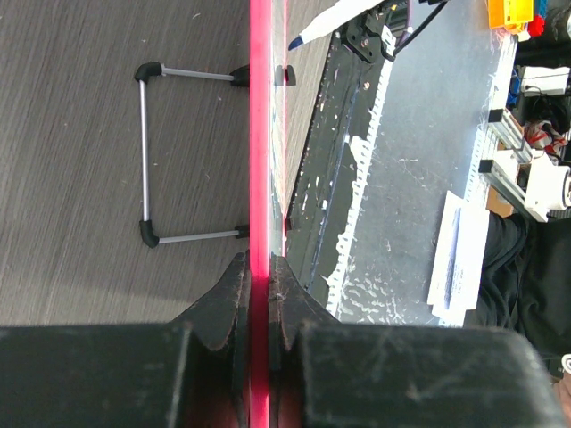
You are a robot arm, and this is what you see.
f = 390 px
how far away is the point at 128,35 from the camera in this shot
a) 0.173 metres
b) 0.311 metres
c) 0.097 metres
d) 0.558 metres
b
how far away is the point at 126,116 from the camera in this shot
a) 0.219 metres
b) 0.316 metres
b
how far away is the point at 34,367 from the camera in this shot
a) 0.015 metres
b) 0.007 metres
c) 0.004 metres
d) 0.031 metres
d
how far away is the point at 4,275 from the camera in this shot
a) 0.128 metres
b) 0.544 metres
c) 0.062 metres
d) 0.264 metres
d
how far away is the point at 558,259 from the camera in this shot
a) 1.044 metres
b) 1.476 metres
a
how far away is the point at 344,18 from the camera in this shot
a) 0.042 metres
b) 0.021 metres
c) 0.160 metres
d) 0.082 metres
c
